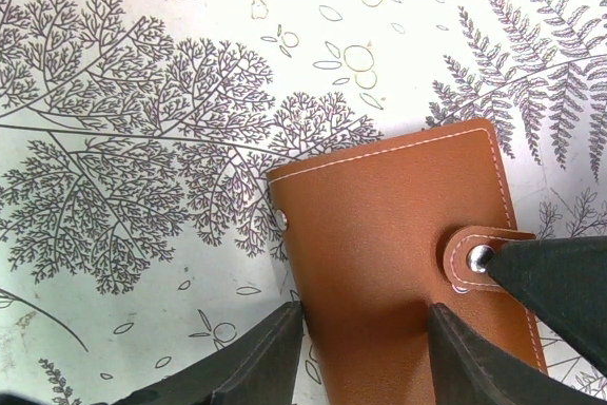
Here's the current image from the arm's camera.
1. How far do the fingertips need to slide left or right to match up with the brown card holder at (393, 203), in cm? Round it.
For the brown card holder: 1 centimeter right.
